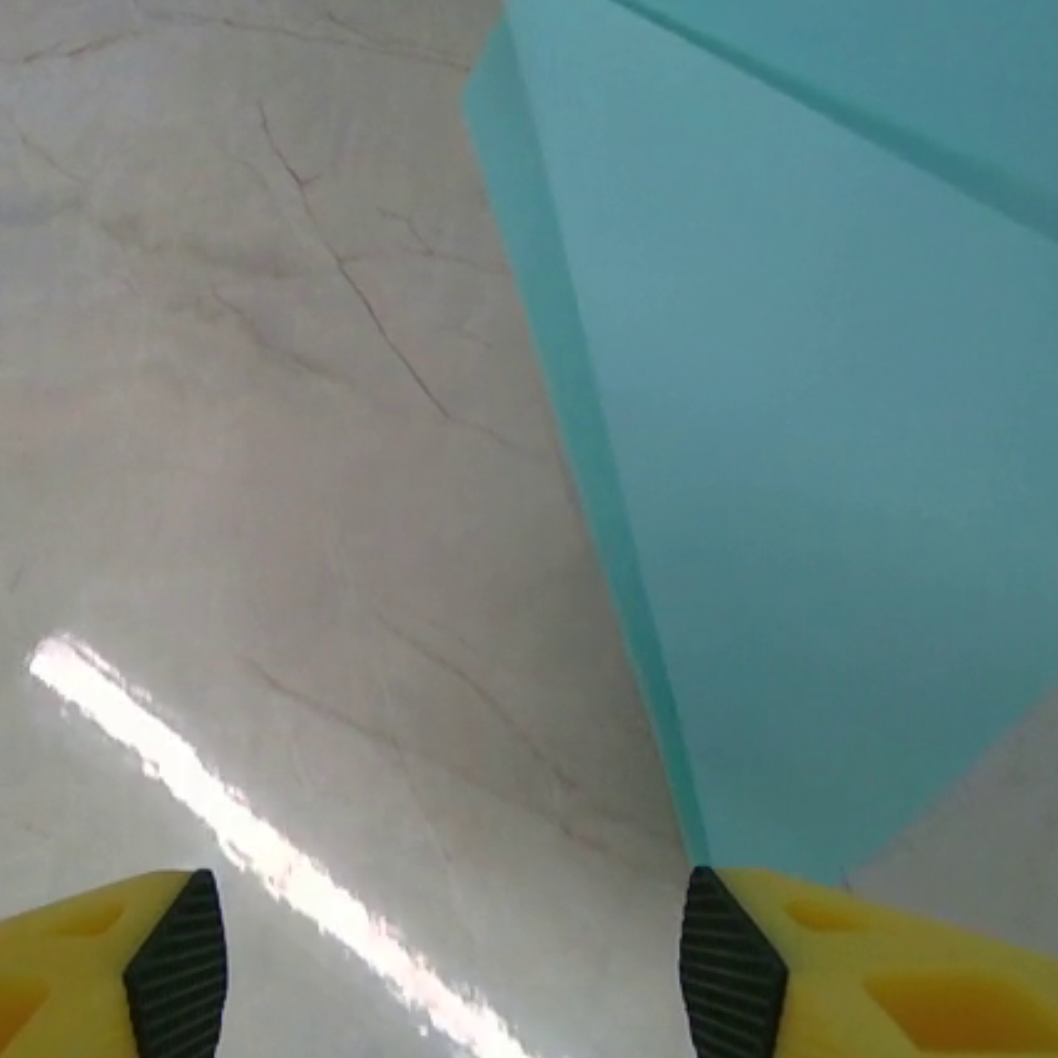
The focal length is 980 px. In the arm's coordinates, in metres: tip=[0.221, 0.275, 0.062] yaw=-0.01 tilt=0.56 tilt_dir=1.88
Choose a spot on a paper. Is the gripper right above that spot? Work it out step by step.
Paper: pixel (914, 449)
Where the gripper would land: (518, 811)
Error right in the picture: about 0.055 m
Error up in the picture: about 0.051 m
Picture right, in the arm's axes = (cos(yaw), sin(yaw)) = (cos(-0.01), sin(-0.01)) = (1.000, -0.010)
Picture up, in the arm's axes = (-sin(yaw), cos(yaw)) = (0.010, 1.000)
Move = error right * picture right + error up * picture up = 0.055 * (1.000, -0.010) + 0.051 * (0.010, 1.000) = (0.056, 0.050) m
Target = tip + move = (0.221, 0.275) + (0.056, 0.050) = (0.277, 0.325) m
Distance to move = sqrt(0.056^2 + 0.050^2) = 0.075 m
Lined up (within 0.02 m)? 0.075 >= 0.02, so no
